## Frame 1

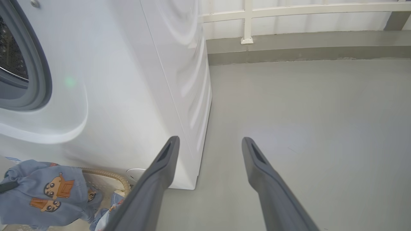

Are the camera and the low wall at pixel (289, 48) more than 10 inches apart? Yep
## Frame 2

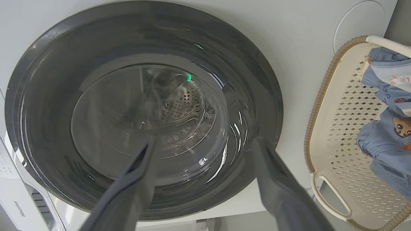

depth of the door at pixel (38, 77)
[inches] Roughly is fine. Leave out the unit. 12
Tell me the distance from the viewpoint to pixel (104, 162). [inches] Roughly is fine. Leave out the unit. 19
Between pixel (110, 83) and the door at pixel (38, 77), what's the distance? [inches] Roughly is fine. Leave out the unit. 4
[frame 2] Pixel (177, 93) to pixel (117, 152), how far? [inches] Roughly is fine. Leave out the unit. 7
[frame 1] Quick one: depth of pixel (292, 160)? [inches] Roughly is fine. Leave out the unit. 18
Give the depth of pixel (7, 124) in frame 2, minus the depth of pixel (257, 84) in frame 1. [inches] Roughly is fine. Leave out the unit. -16
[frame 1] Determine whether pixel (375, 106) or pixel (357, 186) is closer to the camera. pixel (357, 186)
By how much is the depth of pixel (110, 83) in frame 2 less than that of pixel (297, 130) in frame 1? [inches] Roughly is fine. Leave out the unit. 5
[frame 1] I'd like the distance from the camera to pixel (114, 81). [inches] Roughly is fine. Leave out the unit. 7
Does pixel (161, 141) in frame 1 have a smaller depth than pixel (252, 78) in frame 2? Yep
